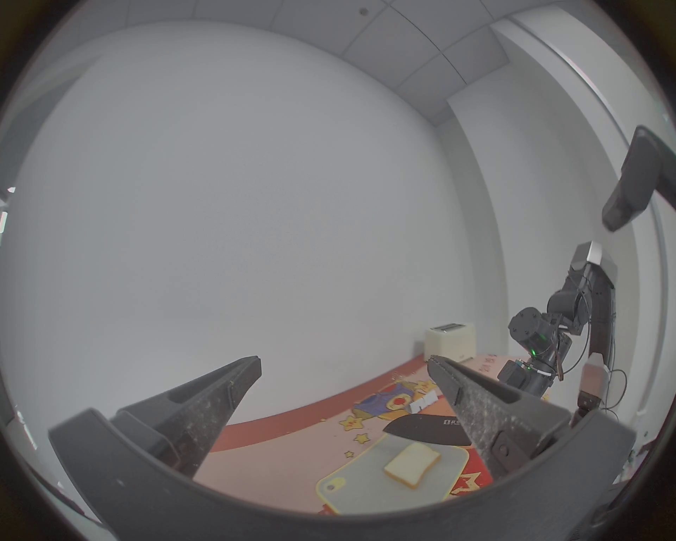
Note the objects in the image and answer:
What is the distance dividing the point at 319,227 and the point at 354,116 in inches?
28.82

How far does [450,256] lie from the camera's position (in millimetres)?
1202

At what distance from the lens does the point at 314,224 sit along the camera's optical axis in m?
0.596

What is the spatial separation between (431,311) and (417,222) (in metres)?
0.513

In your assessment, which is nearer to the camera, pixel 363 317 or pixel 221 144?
pixel 221 144

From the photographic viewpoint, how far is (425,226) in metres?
1.024

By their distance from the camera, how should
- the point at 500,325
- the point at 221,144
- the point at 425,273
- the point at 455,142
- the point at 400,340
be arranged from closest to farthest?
1. the point at 221,144
2. the point at 400,340
3. the point at 425,273
4. the point at 500,325
5. the point at 455,142

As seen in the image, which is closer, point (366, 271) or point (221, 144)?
point (221, 144)

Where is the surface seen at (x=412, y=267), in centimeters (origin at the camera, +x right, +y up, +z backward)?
(37.6, 1.3, -88.9)

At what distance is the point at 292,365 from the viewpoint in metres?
0.498

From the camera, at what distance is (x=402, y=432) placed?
319 millimetres

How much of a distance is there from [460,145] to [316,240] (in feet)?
6.458

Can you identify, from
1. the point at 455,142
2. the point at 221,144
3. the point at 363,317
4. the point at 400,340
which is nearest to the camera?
the point at 221,144

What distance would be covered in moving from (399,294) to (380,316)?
0.520ft

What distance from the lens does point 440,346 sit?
0.650 m

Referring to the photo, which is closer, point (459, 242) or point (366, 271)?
point (366, 271)

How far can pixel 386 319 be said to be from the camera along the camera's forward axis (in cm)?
73.9

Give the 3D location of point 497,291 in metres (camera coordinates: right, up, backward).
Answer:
(1.300, -0.172, -1.190)

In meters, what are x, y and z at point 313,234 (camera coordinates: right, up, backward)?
(-0.079, 0.117, -0.591)

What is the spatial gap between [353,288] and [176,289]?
0.543 meters

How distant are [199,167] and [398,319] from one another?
92.5cm

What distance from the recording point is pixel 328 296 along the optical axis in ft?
1.954

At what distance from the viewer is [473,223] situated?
140.6cm
